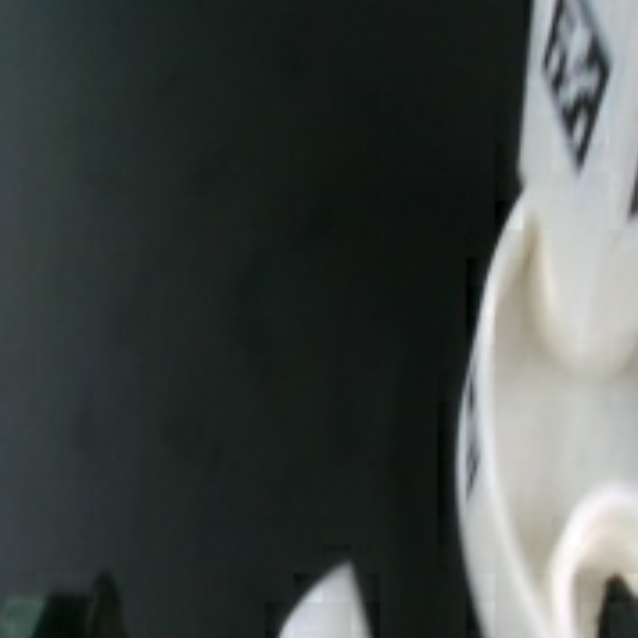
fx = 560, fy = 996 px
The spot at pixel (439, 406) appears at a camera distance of 175 mm.
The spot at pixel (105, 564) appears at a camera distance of 167 mm.
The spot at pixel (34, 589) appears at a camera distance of 166 mm.
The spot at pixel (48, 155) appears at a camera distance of 210 mm.
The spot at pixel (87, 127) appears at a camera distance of 213 mm.
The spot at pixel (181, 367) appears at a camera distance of 184 mm.
